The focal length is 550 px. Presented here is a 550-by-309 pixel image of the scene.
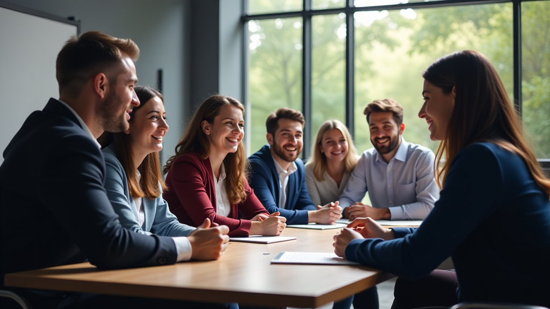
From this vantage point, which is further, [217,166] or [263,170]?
[263,170]

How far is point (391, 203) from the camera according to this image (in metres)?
3.91

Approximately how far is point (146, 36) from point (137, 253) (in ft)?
12.9

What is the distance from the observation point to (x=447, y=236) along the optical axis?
1.49 metres

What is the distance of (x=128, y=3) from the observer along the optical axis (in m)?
4.90

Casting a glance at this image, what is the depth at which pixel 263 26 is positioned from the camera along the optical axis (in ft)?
19.8

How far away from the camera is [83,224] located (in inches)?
57.4

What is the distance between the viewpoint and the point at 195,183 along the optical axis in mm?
2668

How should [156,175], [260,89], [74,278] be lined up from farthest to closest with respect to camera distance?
[260,89] → [156,175] → [74,278]

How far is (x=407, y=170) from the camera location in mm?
3840

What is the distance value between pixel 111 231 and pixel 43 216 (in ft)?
0.75

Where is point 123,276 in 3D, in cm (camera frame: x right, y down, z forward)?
(-41, 33, 147)

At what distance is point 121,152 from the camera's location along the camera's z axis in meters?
2.21

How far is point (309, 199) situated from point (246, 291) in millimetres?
2551

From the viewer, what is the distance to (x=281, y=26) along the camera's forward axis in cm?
592

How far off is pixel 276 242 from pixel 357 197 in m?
1.75

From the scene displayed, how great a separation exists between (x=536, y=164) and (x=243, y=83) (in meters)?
4.68

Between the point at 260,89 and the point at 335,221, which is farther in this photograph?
the point at 260,89

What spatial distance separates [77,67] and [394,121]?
8.80 feet

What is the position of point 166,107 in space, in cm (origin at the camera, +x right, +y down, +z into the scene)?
(-107, -46, 539)

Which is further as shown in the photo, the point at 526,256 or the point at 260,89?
the point at 260,89

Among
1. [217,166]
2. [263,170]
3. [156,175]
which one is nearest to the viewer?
[156,175]

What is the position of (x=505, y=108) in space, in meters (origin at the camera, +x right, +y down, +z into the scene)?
(0.70, -0.14, 1.67)
